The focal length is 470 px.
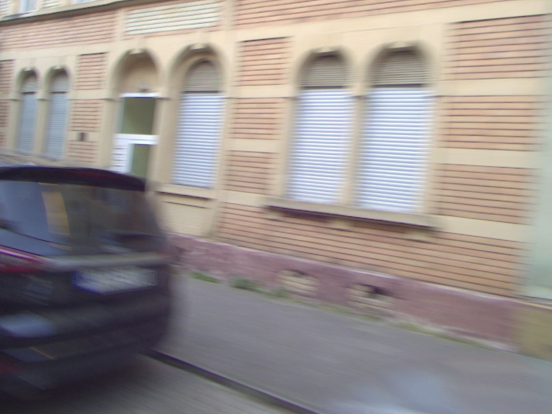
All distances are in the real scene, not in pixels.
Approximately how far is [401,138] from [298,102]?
168cm

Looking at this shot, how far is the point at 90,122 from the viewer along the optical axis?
9.46 m

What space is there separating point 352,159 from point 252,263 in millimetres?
2137

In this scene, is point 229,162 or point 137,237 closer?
point 137,237

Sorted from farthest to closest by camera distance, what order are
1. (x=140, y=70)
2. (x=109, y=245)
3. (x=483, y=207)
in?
(x=140, y=70) → (x=483, y=207) → (x=109, y=245)

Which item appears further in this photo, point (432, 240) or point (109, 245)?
point (432, 240)

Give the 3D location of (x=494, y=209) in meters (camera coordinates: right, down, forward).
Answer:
(2.55, 0.03, 5.53)

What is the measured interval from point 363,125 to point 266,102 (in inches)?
63.5

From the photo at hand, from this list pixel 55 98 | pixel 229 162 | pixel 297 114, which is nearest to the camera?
pixel 297 114

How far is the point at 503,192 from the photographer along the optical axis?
5511 mm

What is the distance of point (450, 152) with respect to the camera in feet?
19.2

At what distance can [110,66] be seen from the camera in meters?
9.19

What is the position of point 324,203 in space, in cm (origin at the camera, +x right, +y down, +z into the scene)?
(70, -5, 689)

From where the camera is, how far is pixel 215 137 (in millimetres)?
8082

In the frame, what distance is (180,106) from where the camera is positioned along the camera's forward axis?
27.7 feet

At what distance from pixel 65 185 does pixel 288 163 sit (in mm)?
4421

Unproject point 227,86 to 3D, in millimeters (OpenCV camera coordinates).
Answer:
(-800, -1906, 7824)

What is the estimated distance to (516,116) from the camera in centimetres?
545

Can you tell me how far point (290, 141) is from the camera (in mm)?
7095

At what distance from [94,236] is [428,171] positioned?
424cm

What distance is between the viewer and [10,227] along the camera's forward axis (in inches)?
105

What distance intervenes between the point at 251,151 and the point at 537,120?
3.91m

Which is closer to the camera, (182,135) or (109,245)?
(109,245)
